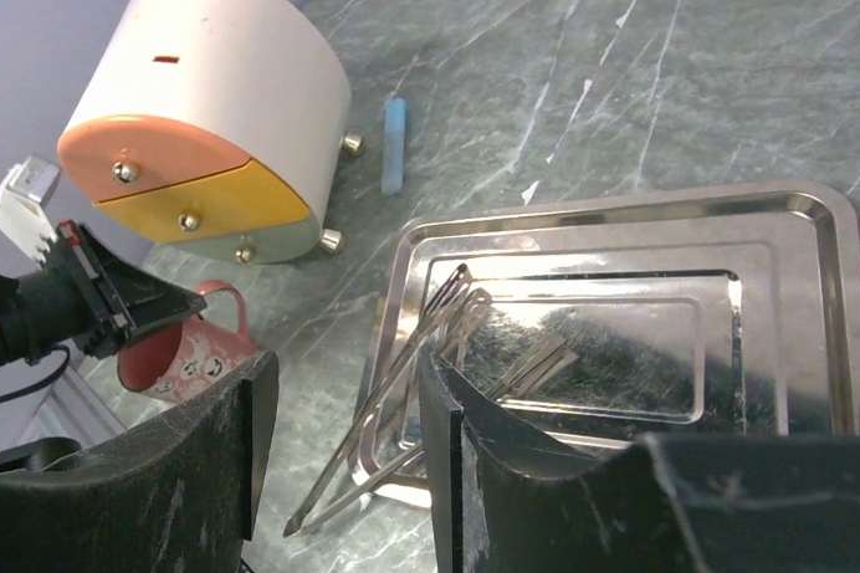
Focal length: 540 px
Query: Panning which way, right or left, would be sensible if you want the pink mug seen at x=170, y=366 centred in the shot?
Options: right | left
Result: left
Query: If this photo were flipped top to bottom, which half would the pink mug seen at x=170, y=366 appear in, right or left?
Options: right | left
Result: left
